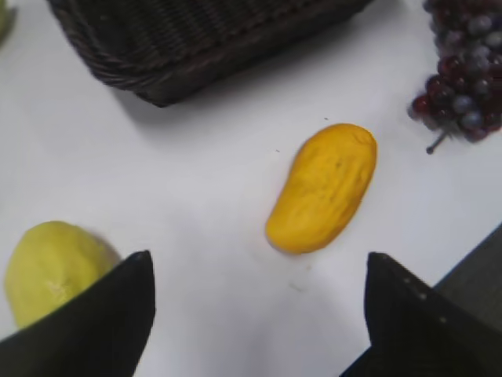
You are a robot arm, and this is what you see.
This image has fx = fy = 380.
How much more forward travel do the fingers need to be level with the lemon located at (58, 259)? About 0.102 m.
Q: in the gripper's frame, how should the end effector translate to align with the basket located at (114, 33)? 0.128 m to the left, 0.071 m up.
Does the lemon located at (58, 259) appear on the right-hand side relative to the gripper? (Y/N) N.
How far should I advance the hand so its fingertips are level with the basket located at (114, 33)? About 0.269 m.
